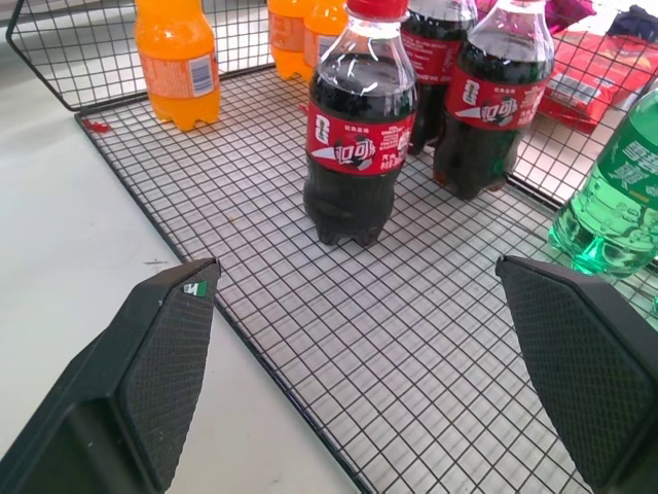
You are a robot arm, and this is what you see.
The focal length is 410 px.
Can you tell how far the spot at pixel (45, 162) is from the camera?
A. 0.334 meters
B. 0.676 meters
A.
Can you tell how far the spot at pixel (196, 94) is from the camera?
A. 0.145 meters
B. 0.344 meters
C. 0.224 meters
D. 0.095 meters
B.
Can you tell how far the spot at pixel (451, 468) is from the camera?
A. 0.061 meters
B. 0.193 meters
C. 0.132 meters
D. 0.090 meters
B.
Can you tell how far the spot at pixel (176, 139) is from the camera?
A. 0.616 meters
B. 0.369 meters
B.
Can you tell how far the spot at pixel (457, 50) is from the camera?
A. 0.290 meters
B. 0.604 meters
A.
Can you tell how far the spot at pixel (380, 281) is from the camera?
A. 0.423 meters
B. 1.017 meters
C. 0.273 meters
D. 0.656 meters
C.
